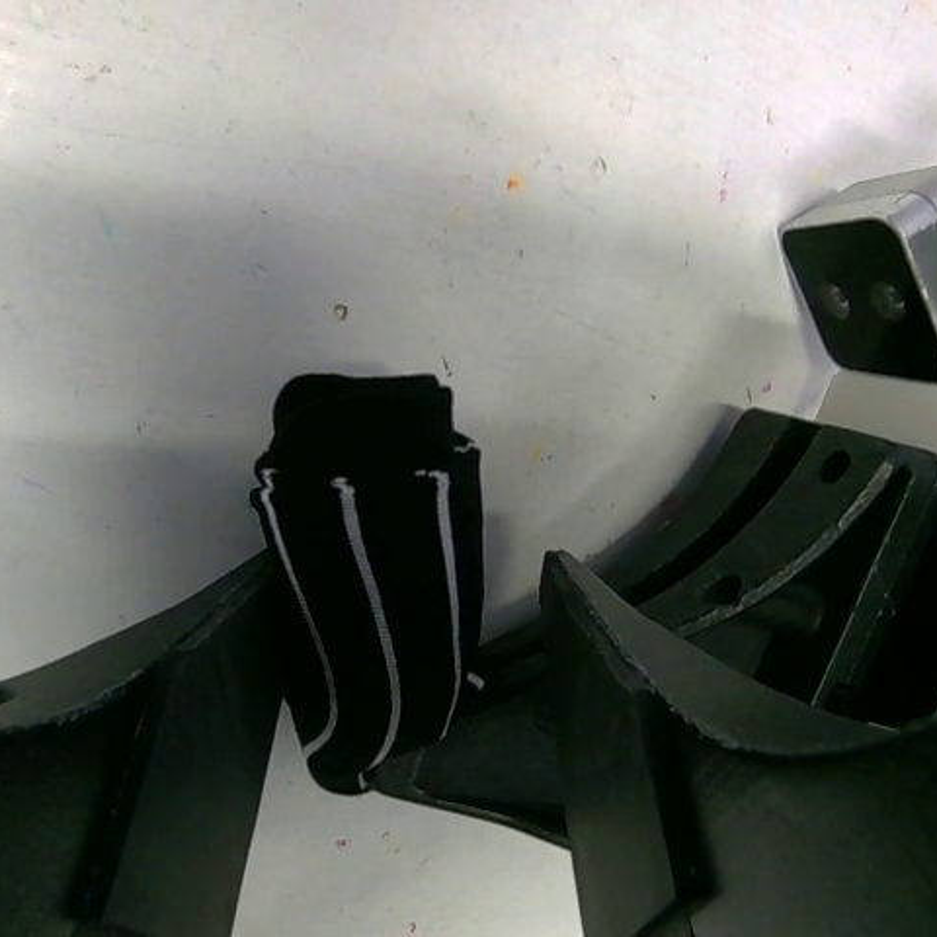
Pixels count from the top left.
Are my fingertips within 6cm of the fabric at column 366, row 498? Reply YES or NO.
YES
